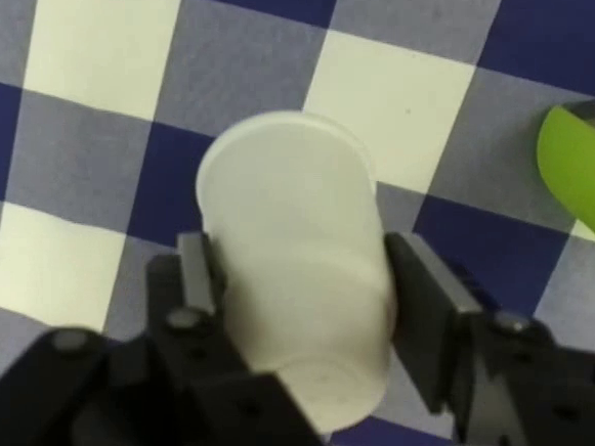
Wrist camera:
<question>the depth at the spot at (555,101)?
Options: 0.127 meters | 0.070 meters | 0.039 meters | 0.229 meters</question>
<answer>0.229 meters</answer>
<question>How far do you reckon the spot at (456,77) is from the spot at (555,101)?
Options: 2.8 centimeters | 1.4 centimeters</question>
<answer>2.8 centimeters</answer>
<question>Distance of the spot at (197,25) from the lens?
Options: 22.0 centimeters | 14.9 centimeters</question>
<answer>22.0 centimeters</answer>
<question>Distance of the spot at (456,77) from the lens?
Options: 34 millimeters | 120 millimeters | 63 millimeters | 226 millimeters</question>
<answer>226 millimeters</answer>
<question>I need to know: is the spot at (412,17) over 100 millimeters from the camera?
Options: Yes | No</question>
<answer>Yes</answer>
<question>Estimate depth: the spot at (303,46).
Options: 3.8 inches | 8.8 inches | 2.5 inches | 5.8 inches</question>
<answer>8.8 inches</answer>
